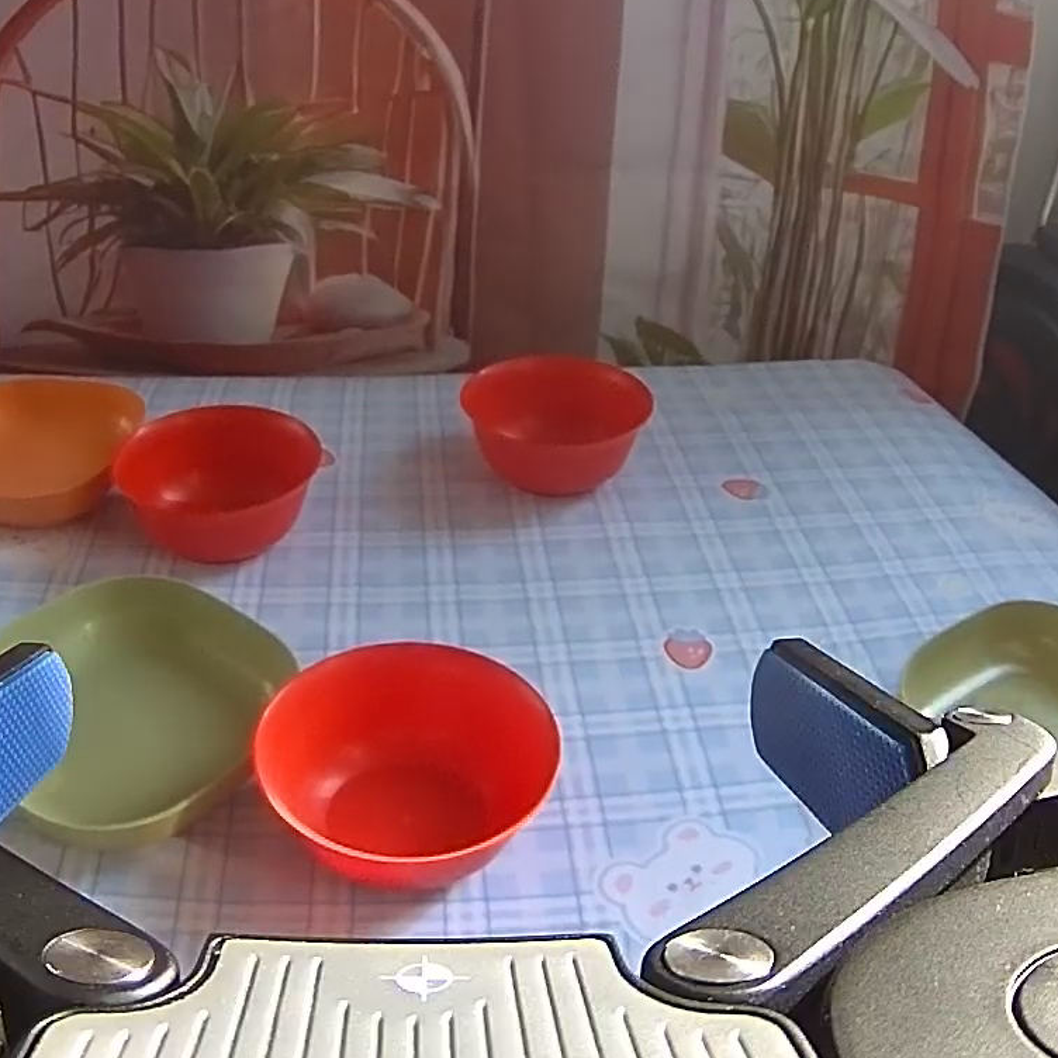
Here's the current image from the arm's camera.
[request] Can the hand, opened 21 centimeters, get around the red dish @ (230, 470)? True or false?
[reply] True.
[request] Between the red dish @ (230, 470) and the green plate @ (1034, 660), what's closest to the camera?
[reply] green plate
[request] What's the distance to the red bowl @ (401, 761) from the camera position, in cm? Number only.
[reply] 42.4
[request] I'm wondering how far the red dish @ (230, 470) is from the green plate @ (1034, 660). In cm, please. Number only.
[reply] 45.5
